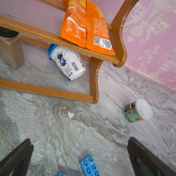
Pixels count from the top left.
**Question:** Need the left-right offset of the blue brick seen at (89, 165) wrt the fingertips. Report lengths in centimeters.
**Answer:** Right 2.2 centimeters

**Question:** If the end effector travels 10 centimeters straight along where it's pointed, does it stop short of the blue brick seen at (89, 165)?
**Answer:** No

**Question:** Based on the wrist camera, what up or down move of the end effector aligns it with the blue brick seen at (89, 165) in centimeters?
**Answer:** Down 17.6 centimeters

